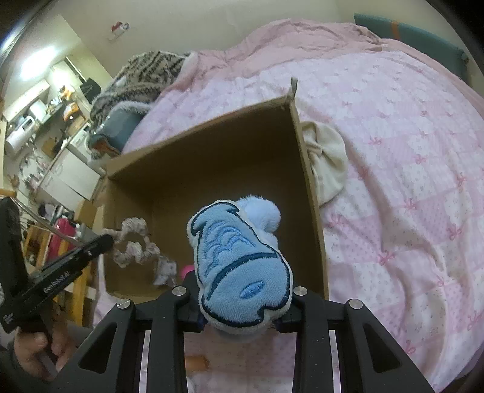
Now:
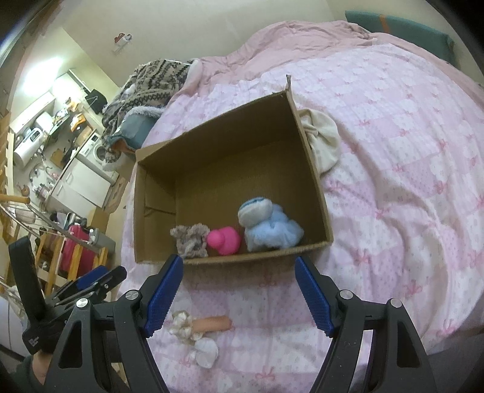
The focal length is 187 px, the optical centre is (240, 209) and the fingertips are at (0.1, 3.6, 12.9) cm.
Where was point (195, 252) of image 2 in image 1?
[170, 283]
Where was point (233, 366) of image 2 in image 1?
out of view
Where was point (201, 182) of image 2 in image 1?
[180, 200]
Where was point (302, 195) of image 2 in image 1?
[296, 233]
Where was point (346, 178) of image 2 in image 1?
[350, 211]
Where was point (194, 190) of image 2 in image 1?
[171, 209]
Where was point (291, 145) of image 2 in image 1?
[290, 166]
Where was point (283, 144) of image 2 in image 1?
[281, 164]
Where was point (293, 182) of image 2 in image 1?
[288, 215]
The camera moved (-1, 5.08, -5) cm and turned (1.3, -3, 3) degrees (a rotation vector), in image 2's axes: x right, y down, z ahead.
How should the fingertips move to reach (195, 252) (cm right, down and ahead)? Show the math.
Match in image 1: (170, 283)
Lens distortion: too large to triangulate
Depth ~ 30.5 cm
Right of the camera ~ -7.6 cm
Down from the camera ~ 7.2 cm
Offset = (right, down, depth) - fingertips = (-7.6, 7.2, 30.5) - (0.1, 3.6, 12.9) = (-7.7, 3.6, 17.6) cm
If I closed now, would that point be between the fingertips? no
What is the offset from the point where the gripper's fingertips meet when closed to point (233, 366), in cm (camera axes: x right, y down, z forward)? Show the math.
Match in image 1: out of view, so can't triangulate
Depth ~ 17.7 cm
Right of the camera ~ -0.9 cm
Down from the camera ~ 20.2 cm
Offset = (right, down, depth) - fingertips = (-0.9, 20.2, 17.7) - (0.1, 3.6, 12.9) = (-1.0, 16.6, 4.8) cm
If I closed now, would that point be between the fingertips? no
